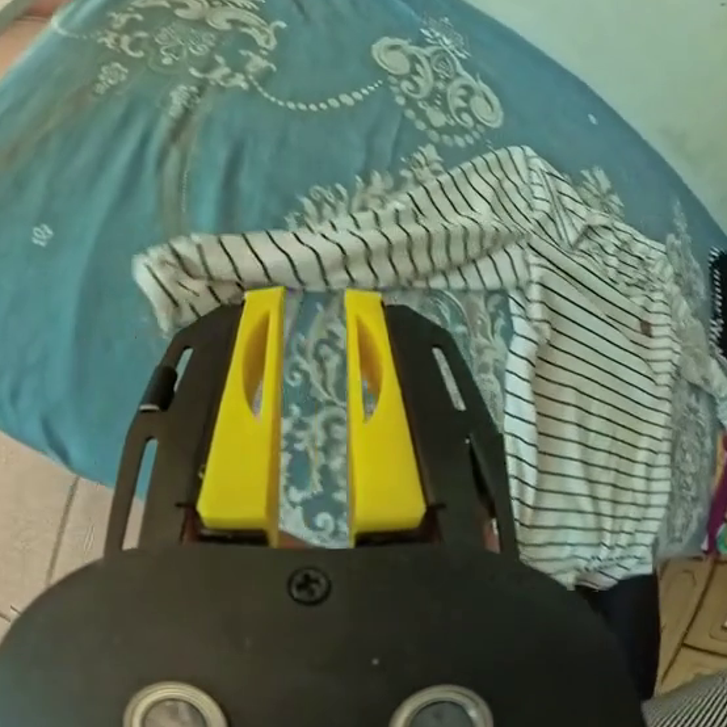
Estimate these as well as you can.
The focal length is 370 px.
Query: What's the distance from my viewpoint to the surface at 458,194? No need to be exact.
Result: roughly 18 inches
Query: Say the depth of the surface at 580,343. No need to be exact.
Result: roughly 20 inches
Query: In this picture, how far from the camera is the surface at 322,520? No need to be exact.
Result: roughly 14 inches
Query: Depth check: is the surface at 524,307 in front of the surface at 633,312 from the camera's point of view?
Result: yes
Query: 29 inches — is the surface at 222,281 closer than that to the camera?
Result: yes
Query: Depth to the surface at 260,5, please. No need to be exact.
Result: roughly 15 inches
